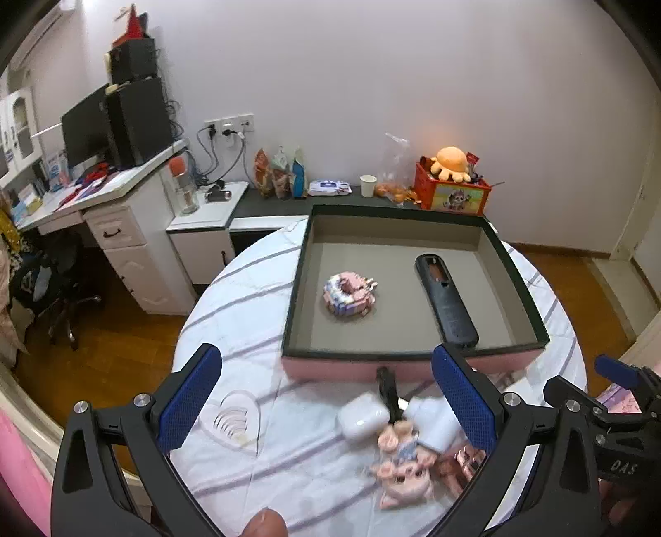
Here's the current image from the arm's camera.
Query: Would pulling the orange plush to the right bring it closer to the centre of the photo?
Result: no
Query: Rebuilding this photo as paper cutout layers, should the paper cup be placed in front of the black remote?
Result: no
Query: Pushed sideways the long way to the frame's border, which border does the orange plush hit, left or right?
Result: left
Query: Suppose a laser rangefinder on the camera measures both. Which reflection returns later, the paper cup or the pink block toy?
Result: the paper cup
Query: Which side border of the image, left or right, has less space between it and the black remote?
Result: right
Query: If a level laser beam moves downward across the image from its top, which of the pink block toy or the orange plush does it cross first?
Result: the orange plush
